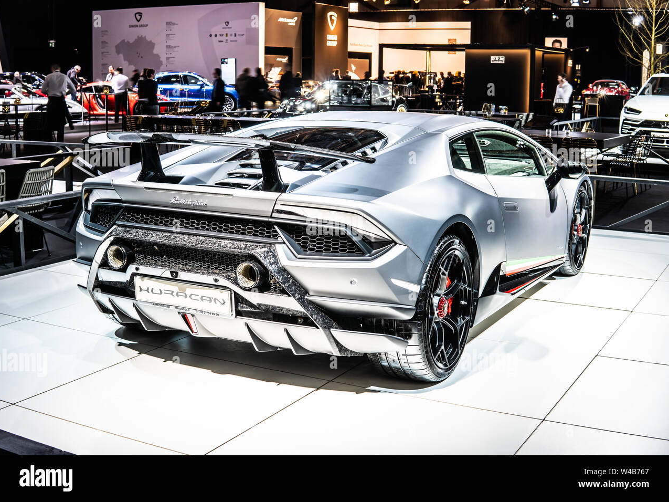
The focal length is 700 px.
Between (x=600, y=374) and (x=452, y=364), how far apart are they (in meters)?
0.85

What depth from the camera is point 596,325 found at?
477 cm

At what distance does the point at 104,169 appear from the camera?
42.7 ft

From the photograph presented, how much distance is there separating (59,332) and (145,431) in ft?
5.43

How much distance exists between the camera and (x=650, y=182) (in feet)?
25.6

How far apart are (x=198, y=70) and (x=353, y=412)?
25066mm

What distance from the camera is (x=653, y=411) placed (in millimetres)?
3436

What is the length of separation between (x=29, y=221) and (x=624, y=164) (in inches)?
363

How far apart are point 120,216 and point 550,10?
34164 millimetres

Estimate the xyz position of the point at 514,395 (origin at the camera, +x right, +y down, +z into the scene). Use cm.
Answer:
(93, 74, 362)

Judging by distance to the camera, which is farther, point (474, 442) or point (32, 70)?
point (32, 70)

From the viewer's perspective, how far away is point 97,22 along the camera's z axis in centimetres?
2862

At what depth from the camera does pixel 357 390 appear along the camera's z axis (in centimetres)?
367

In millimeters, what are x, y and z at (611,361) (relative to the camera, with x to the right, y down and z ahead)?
(1625, 648, 4110)

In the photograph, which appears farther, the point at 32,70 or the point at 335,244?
the point at 32,70

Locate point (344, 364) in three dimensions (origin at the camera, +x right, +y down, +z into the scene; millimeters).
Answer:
(58, 655, 4043)

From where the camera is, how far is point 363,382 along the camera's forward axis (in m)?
3.77

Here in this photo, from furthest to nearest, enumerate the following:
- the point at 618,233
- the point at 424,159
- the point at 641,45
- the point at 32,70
1. the point at 641,45
2. the point at 32,70
3. the point at 618,233
4. the point at 424,159

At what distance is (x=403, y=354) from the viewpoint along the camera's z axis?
352 cm

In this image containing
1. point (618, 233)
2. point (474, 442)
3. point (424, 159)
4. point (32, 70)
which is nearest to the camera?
point (474, 442)

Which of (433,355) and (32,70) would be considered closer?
(433,355)

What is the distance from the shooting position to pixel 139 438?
311cm
